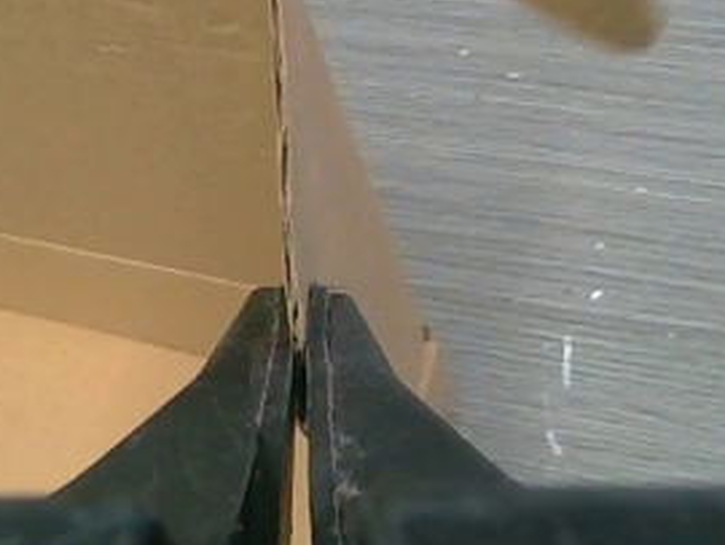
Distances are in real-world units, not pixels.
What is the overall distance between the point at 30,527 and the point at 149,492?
0.155 ft

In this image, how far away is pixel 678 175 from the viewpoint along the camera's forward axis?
362mm

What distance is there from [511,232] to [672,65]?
88 mm

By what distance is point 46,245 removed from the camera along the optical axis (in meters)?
0.28

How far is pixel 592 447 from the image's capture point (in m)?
0.33

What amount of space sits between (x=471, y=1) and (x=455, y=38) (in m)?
0.02

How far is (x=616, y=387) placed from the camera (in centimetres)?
33.6

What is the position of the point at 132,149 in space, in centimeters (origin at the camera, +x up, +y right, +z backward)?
(2.5, -4.6, -20.8)

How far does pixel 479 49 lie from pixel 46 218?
194 millimetres

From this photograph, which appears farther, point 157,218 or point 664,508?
point 157,218

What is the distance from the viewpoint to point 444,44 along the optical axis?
1.307 ft

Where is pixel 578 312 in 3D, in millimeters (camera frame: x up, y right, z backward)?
(-12, 70, -347)

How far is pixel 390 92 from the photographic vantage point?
393 mm

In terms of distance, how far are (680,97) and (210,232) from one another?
0.669ft

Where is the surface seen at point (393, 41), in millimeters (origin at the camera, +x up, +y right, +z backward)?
(89, 12, -402)

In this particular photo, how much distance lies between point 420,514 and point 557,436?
12.01 inches

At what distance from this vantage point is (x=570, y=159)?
37.0 centimetres

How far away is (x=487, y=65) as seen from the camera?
0.39 m

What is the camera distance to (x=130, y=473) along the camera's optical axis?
8.5 cm
